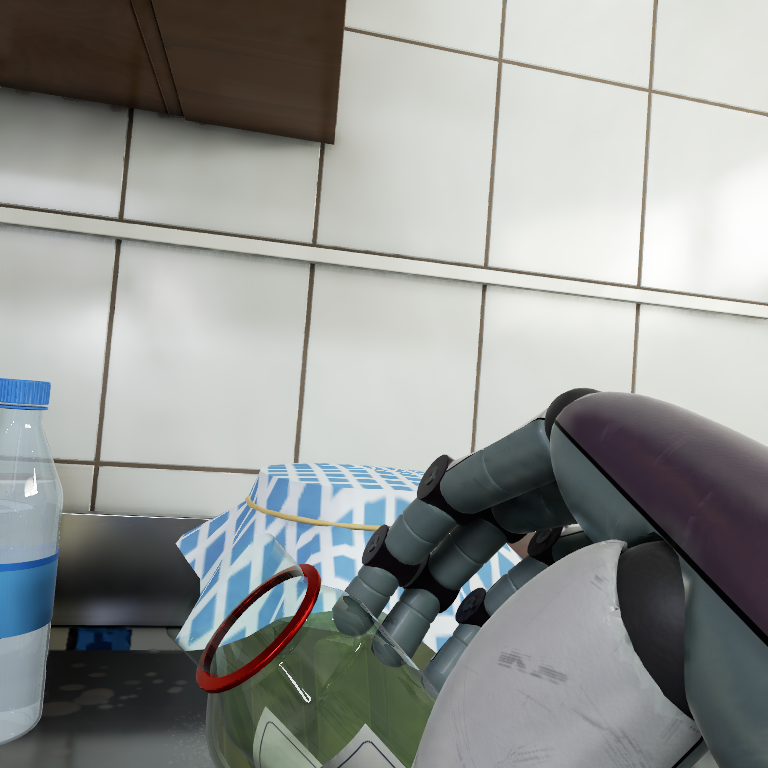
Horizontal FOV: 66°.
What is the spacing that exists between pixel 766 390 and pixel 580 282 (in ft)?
0.97

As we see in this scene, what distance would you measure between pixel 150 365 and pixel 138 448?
0.283ft

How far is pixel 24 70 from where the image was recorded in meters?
0.55

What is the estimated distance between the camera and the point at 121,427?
60.4cm

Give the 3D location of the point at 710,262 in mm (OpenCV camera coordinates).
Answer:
(414, -154, 748)

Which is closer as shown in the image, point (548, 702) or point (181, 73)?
point (548, 702)

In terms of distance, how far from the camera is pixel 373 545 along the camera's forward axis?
18.5cm

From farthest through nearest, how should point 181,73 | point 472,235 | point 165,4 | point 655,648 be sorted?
1. point 472,235
2. point 181,73
3. point 165,4
4. point 655,648

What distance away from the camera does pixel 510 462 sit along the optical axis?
14.3cm

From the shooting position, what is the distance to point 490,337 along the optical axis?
68.7 cm

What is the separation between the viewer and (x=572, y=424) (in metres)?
0.11

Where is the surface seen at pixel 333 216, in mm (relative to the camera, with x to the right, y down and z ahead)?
(-56, -185, 654)

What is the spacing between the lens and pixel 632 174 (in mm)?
730

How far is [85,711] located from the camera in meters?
0.43

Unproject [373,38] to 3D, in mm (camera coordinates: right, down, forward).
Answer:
(-12, -391, 669)

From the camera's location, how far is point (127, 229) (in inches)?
23.59

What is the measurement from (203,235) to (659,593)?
24.07 inches

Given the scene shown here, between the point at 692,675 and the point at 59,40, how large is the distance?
24.63 inches

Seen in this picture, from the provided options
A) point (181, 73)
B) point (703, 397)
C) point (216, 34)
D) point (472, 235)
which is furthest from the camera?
point (703, 397)

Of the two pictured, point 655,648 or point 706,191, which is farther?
point 706,191

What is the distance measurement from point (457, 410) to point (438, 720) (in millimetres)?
593

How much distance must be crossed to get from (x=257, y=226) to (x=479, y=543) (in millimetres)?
530

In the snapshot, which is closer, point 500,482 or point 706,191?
point 500,482
